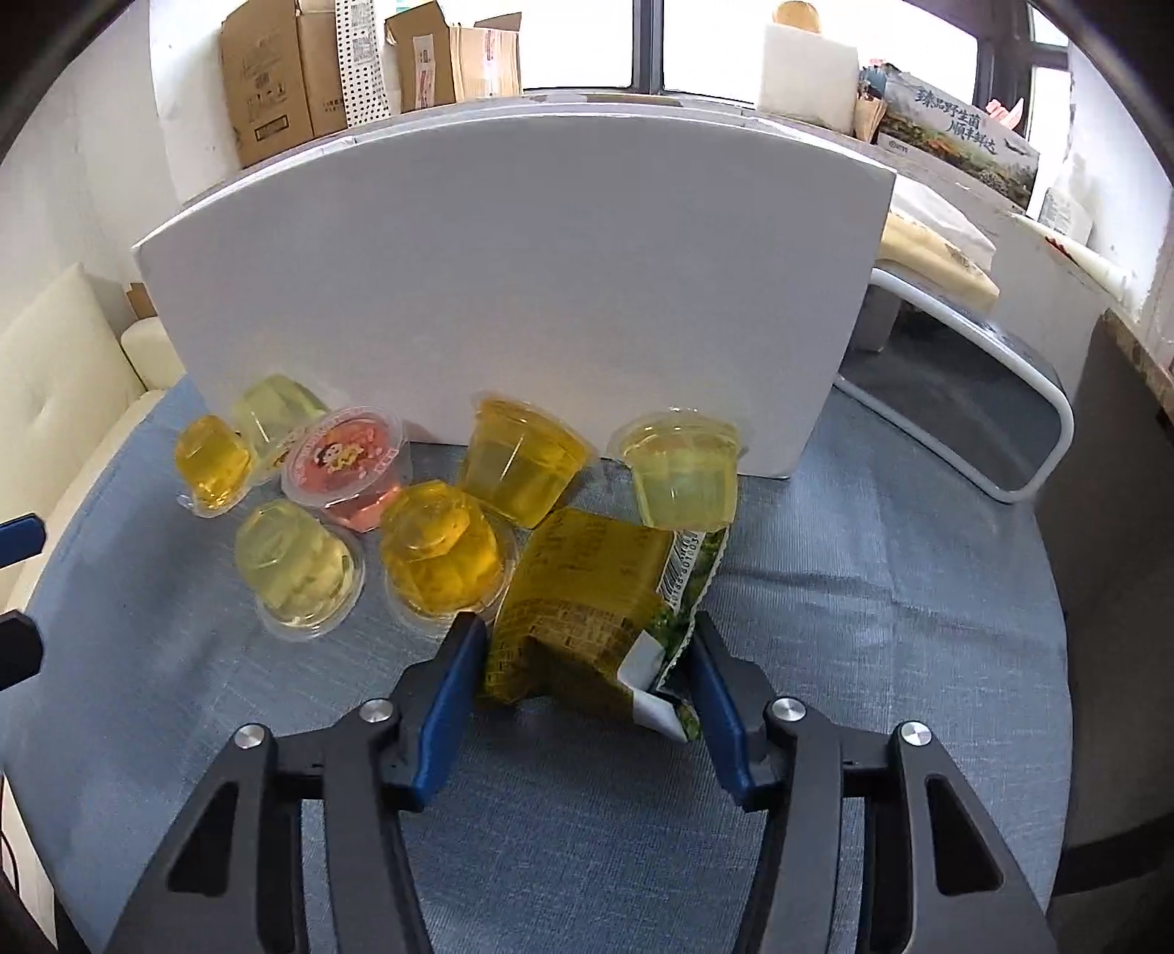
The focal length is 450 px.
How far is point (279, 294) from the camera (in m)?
0.120
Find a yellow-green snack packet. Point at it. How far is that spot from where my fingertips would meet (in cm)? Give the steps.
Where the fingertips would meet: at (582, 631), depth ≈ 12.9 cm
Yellow-green snack packet: at (593, 627), depth ≈ 9.7 cm
Forward = object depth - fingertip depth = 9.7 - 12.9 = -3.2 cm
Right of the fingertips ≈ 0.2 cm
Down from the fingertips ≈ -1.0 cm
Straight-line distance = sqrt(forward^2 + right^2 + down^2) = sqrt((-3.2)^2 + 0.2^2 + (-1.0)^2) = 3.4 cm
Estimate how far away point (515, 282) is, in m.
0.114
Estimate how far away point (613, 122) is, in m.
0.075
